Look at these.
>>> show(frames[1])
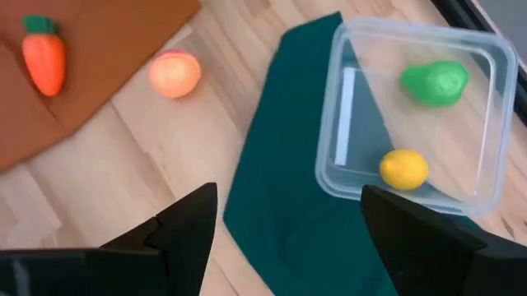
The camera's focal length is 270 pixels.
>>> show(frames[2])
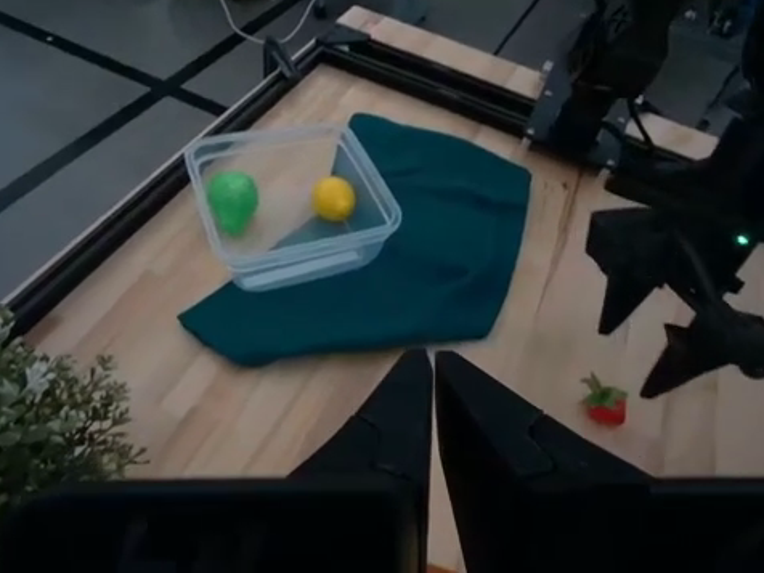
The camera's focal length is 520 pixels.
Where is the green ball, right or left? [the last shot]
left
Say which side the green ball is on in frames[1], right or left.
right
